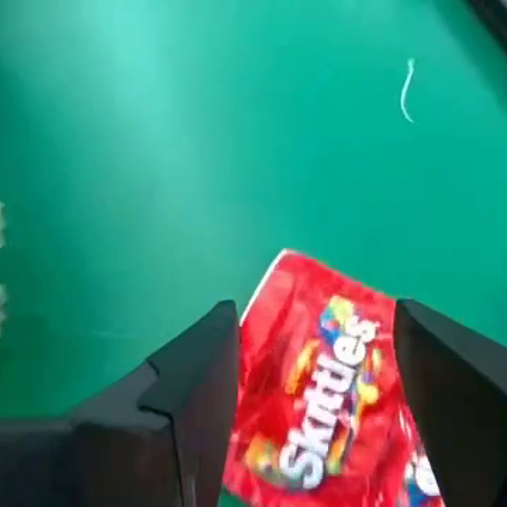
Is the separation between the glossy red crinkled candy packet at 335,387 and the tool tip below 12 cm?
Yes.
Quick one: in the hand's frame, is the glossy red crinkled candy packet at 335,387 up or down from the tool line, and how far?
3.9 cm down.
